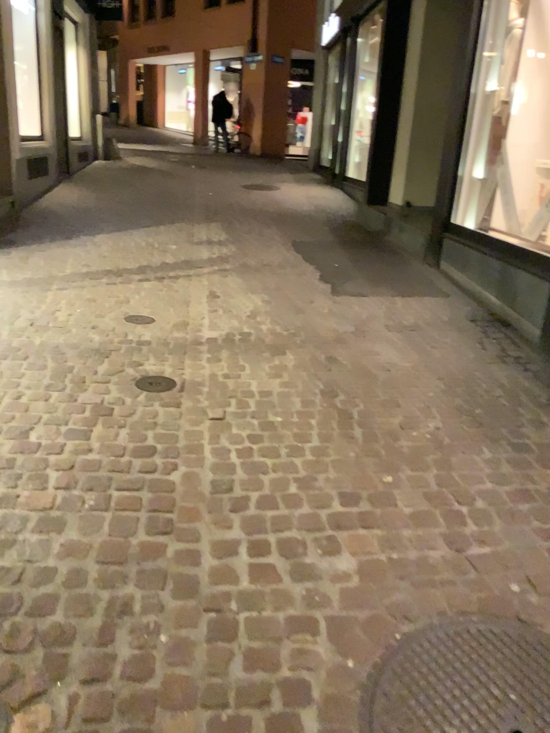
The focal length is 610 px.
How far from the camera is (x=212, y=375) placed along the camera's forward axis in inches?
124

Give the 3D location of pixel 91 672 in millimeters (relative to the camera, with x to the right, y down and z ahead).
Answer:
(-446, 769, 1481)

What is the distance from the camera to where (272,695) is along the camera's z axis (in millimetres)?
1465

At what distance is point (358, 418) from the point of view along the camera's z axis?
278 cm

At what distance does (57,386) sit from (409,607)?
1879 millimetres

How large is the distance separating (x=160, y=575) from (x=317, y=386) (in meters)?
1.48

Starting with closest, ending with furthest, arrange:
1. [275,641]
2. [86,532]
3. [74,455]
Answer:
[275,641] → [86,532] → [74,455]

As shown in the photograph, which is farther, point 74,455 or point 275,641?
point 74,455

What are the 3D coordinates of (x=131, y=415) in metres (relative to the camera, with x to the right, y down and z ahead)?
(-0.63, 0.25, 2.67)

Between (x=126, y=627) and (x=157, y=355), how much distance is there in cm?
186

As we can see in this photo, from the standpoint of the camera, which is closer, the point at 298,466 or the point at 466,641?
the point at 466,641

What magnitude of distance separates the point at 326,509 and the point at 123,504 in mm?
710

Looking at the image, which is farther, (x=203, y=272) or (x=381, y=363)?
(x=203, y=272)

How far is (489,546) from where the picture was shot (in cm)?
199

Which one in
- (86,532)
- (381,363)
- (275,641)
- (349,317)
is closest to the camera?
(275,641)

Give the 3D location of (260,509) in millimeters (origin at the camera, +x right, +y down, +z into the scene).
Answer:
(-46, 530, 2123)

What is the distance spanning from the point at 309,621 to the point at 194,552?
432 millimetres

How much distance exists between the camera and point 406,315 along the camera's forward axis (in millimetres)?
4160

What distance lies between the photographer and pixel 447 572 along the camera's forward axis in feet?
6.14

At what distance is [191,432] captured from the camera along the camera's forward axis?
2600 mm

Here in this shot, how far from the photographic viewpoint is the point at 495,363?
342 centimetres

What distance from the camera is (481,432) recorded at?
2.68m

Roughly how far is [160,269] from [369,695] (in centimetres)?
397
